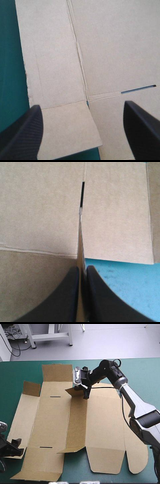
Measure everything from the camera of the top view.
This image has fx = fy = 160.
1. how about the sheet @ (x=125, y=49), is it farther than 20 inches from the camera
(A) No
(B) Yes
(A) No
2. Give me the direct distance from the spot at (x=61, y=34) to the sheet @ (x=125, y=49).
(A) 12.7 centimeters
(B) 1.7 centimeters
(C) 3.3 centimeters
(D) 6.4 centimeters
(A) 12.7 centimeters
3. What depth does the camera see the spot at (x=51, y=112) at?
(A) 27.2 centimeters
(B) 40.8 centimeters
(A) 27.2 centimeters
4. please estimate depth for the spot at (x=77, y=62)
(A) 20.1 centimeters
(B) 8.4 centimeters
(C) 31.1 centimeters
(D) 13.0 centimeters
(C) 31.1 centimeters
